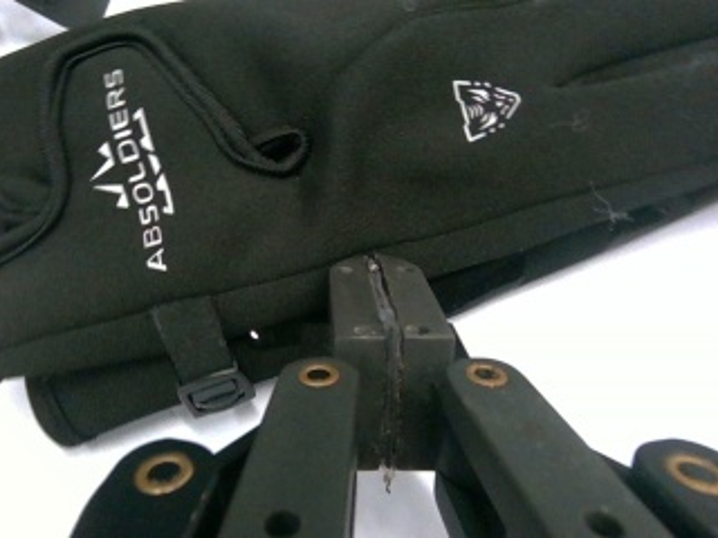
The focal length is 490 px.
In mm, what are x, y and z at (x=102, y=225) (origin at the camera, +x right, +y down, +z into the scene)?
(-55, -9, 102)

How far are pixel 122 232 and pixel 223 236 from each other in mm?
21

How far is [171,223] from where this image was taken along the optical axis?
10.1 centimetres

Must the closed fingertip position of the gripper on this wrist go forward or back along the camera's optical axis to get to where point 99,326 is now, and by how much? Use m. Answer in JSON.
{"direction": "back", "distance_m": 0.020}

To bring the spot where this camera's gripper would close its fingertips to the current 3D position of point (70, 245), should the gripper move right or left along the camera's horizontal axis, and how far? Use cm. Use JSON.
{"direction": "left", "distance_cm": 6.3}

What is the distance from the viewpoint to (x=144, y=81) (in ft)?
0.401

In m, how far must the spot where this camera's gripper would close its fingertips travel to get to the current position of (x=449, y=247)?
0.022

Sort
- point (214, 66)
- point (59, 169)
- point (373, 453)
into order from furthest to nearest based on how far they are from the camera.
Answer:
1. point (214, 66)
2. point (59, 169)
3. point (373, 453)

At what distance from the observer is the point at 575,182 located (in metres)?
0.119

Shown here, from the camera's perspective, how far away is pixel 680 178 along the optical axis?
12.0cm

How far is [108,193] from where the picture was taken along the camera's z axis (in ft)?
0.348

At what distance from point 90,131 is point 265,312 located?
66 mm

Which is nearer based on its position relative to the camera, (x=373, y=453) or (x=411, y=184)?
(x=373, y=453)

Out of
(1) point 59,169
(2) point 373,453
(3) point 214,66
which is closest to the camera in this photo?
(2) point 373,453

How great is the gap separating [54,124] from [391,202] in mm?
86

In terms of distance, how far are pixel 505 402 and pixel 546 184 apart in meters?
0.069

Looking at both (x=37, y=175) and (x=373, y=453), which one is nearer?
(x=373, y=453)

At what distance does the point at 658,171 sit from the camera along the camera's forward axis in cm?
11.9

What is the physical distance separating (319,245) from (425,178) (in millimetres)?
30

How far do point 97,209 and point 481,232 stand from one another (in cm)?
8.7

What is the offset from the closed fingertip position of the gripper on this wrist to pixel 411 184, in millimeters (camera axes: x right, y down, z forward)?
(10, -26, 1)

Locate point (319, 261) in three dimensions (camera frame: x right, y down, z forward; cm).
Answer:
(-0.9, -0.2, 10.4)

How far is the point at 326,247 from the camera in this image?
0.106 meters

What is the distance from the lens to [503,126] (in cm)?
12.2

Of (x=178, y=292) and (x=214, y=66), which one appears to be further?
(x=214, y=66)

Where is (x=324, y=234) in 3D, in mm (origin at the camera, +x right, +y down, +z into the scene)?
(-8, -8, 106)

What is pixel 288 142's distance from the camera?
0.403 ft
